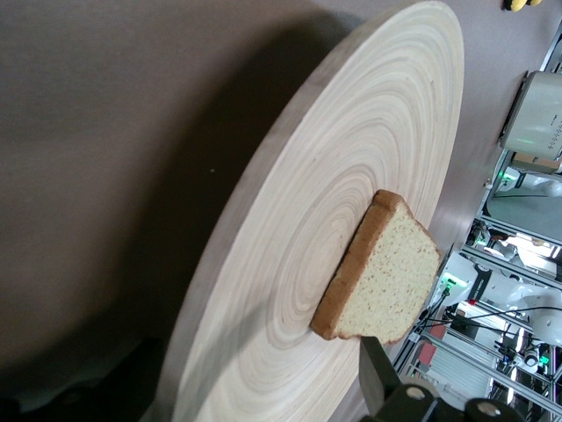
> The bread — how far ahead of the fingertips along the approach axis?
10.5 cm more.
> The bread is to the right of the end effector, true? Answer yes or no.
yes
